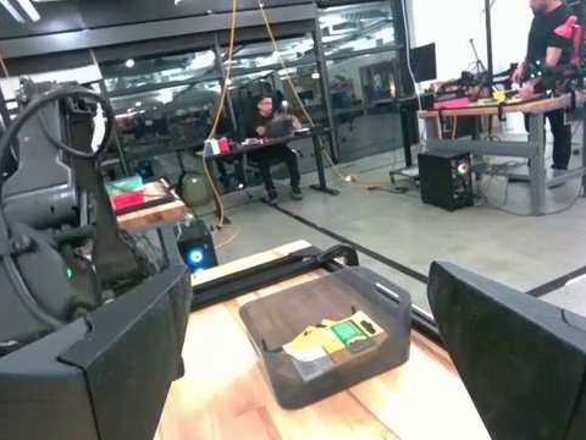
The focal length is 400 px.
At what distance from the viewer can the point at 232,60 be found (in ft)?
14.614

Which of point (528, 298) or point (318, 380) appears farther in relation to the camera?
point (318, 380)

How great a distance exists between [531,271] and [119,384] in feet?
8.119

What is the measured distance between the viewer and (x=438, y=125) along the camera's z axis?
338.1 cm

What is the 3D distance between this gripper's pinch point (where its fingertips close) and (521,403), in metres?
0.053

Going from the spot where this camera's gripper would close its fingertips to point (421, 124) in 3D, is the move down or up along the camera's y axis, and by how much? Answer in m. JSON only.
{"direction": "up", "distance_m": 0.955}

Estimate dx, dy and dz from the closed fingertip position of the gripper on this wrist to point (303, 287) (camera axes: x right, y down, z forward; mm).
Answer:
(8, 82, 474)

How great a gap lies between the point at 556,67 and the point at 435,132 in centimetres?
105.2

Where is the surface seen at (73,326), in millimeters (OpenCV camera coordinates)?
(-40, 19, 70)

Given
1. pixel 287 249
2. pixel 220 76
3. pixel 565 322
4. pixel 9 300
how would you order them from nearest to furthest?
pixel 565 322 → pixel 9 300 → pixel 287 249 → pixel 220 76

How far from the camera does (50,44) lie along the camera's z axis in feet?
12.222

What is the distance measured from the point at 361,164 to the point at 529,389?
5192 millimetres

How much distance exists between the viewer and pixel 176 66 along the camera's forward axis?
430.8 centimetres

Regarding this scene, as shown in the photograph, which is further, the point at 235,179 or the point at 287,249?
the point at 235,179

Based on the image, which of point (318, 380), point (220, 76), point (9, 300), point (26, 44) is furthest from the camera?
point (220, 76)

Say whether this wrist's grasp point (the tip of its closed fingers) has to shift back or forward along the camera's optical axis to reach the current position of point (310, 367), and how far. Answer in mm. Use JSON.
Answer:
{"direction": "forward", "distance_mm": 336}

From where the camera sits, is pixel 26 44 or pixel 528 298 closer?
pixel 528 298

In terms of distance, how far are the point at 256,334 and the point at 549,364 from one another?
19.48 inches

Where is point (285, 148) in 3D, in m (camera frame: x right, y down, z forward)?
(-0.090, -0.775, 4.292)

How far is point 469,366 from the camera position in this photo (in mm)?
90

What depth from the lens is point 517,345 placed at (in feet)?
0.245

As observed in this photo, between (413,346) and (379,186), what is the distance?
12.830 ft

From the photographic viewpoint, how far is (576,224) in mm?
2609

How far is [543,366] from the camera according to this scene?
69mm

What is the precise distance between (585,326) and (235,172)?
15.145 ft

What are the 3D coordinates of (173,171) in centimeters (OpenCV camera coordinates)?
(-135.4, -54.9, 444.7)

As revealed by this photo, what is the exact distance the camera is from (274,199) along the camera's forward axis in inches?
180.81
